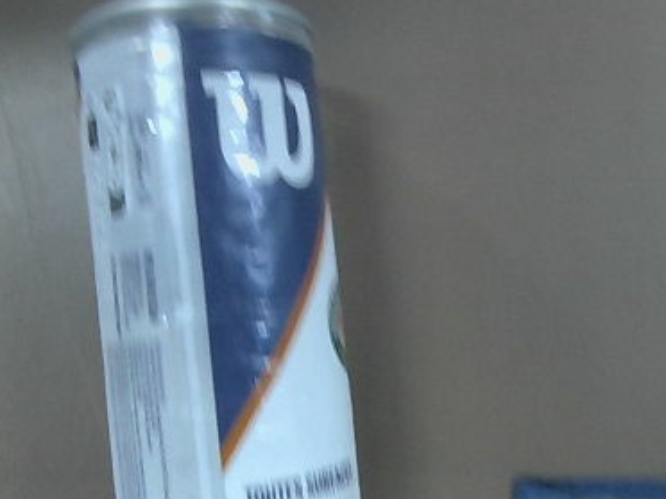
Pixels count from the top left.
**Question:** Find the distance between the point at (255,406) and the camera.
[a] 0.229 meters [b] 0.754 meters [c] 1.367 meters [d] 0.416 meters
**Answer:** [a] 0.229 meters

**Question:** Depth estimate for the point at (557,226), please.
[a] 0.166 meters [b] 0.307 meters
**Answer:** [b] 0.307 meters

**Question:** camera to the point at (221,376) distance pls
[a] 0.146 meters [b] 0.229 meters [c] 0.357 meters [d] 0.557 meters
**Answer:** [b] 0.229 meters

